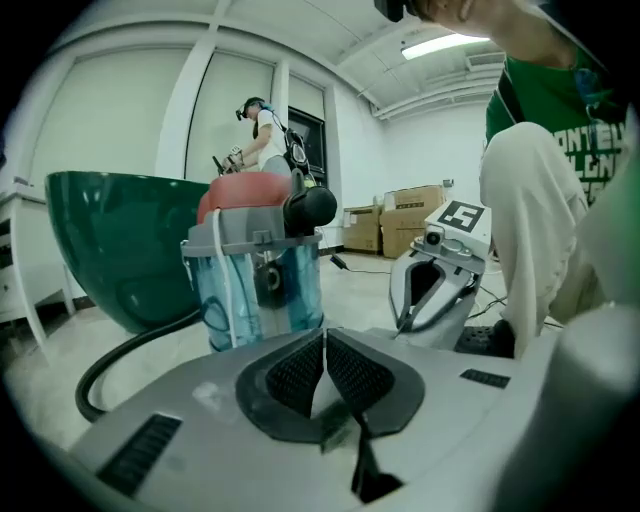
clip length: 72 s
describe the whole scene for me A wide fisheye view of a white room, with grey gripper jaws with black pads in the foreground. Behind them are a big dark green tub, a clear tank with a red and grey top and a black hose, and another gripper-like device with a square marker. One person in a green shirt is close by on the right, another in a white top and headgear stands near the windows, and cardboard boxes sit at the back.
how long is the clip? 72 s
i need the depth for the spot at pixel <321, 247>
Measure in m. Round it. 1.73 metres
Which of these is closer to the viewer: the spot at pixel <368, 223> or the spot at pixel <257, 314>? the spot at pixel <257, 314>
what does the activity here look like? People working with hand-held grippers, maybe recording demos
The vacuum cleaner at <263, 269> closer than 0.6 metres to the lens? yes
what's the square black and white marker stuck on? It's on top of the white and grey gripper-like device on the right.
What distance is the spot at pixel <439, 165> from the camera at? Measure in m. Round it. 1.97 metres
